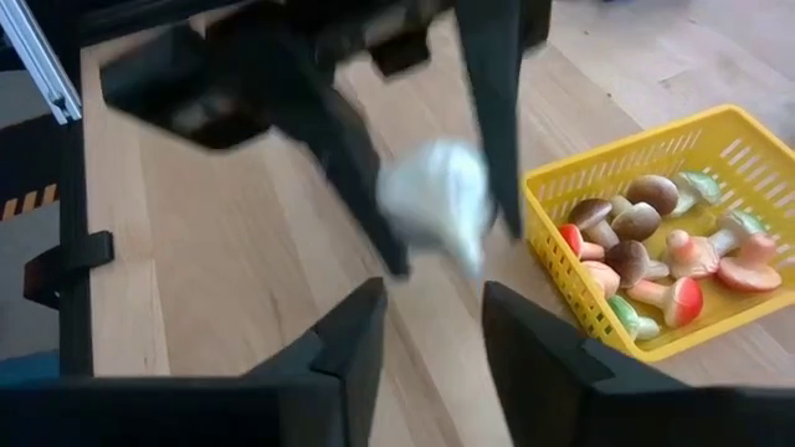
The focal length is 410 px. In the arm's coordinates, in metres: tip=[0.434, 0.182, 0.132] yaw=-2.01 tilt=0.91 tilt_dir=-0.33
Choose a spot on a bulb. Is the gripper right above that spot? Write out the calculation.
Bulb: at (434, 198)
Going straight down, the gripper lands at: (451, 385)
Gap right in the image ~ 0.001 m
Gap up in the image ~ 0.025 m
Image right, in the arm's axes = (cos(yaw), sin(yaw)) = (cos(-2.01), sin(-2.01)) = (-0.425, -0.905)
Image up, in the arm's axes = (-sin(yaw), cos(yaw)) = (0.905, -0.425)
Move = gap right * image right + gap up * image up = 0.001 * (-0.425, -0.905) + 0.025 * (0.905, -0.425) = (0.022, -0.012) m
New position = tip + move = (0.434, 0.182) + (0.022, -0.012) = (0.456, 0.170) m
Distance to move = sqrt(0.022**2 + (-0.012)**2) = 0.025 m
Lined up (within 0.02 m)? 0.025 >= 0.02, so no
